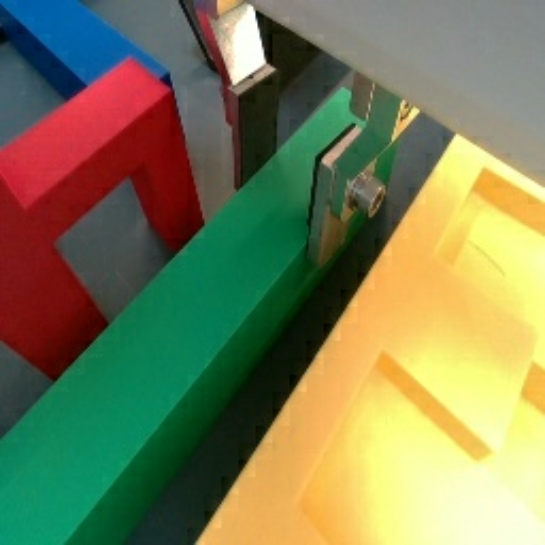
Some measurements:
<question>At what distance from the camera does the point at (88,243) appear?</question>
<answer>0.188 metres</answer>
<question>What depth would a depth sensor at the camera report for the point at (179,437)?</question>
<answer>0.118 metres</answer>
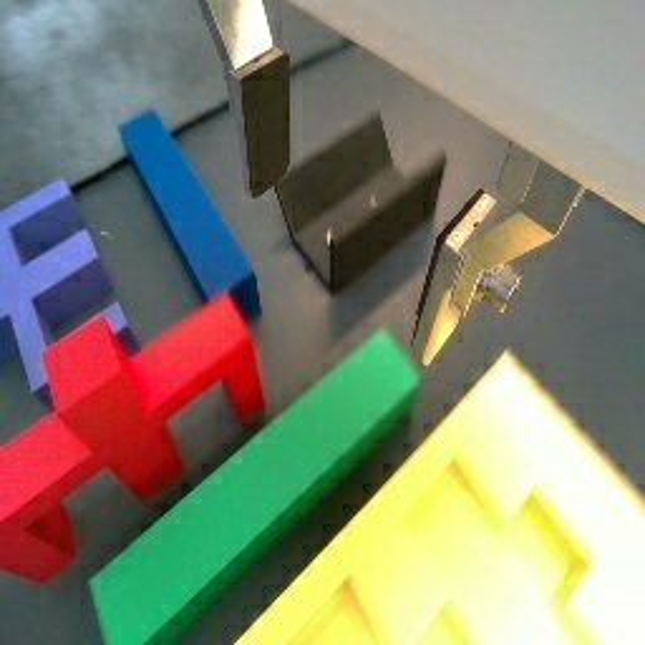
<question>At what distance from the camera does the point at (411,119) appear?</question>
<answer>0.425 metres</answer>
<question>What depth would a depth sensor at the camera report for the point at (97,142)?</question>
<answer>0.388 metres</answer>
